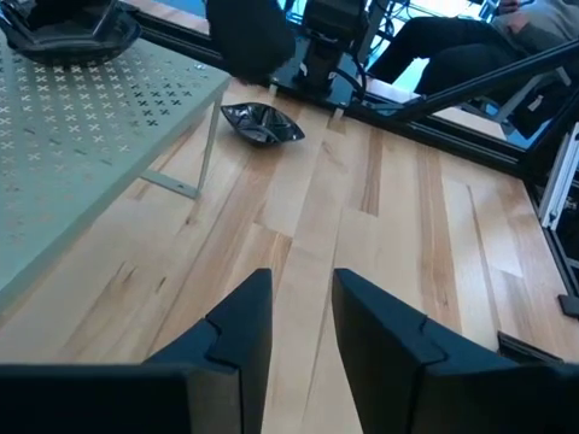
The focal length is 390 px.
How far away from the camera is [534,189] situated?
60.7cm

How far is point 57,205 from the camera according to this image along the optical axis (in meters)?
0.176

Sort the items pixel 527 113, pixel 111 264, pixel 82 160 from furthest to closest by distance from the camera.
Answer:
1. pixel 527 113
2. pixel 111 264
3. pixel 82 160

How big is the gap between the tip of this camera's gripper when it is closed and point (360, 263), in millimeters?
299

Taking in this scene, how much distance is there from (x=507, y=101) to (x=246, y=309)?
250.4cm

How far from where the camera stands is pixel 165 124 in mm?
244

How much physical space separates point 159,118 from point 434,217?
1.200ft

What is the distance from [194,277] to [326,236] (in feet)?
0.486

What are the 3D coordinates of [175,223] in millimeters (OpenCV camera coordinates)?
(-109, 6, 367)

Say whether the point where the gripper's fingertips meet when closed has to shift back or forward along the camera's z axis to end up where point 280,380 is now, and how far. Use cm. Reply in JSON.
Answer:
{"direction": "forward", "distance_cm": 18.0}

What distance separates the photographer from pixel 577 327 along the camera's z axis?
0.424 metres

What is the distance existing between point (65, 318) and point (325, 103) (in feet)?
1.509

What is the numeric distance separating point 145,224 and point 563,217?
2.112ft

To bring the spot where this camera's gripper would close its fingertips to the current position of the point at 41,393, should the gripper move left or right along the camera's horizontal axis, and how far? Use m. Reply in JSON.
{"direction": "left", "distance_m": 0.027}

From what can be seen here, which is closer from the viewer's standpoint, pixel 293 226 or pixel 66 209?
pixel 66 209

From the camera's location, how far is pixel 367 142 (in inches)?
22.70

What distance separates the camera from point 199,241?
0.361 metres

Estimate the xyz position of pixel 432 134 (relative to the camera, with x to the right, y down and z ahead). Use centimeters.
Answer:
(21.9, -12.7, 61.4)

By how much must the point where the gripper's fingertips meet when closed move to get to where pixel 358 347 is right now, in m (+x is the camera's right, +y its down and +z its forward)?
(0.011, 0.008, -0.024)

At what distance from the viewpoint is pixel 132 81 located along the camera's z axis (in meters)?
0.269

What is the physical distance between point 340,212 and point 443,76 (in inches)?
69.96

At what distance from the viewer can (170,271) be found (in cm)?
32.8

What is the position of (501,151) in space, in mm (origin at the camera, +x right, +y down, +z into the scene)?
(337, -105, 639)

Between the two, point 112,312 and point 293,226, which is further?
point 293,226

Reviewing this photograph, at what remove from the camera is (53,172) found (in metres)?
0.190

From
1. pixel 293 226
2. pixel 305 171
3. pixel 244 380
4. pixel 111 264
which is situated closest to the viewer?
pixel 244 380

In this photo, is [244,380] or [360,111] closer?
[244,380]
